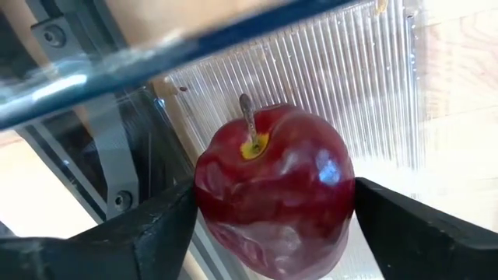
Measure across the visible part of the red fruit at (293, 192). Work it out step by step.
Real size ~ 6.0 cm
Opposite edges: (195, 192), (353, 192)
Size in pixels = 353 - 195 = 158 px
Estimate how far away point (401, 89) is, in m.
0.12
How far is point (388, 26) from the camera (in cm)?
10.4
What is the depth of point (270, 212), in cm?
8.7
